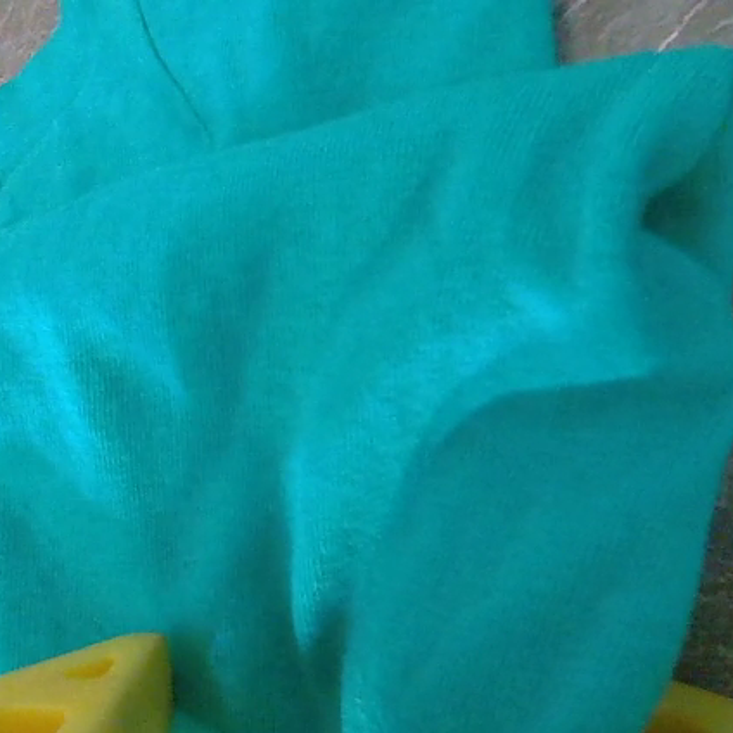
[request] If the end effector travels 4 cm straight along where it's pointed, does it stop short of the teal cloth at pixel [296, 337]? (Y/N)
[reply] N
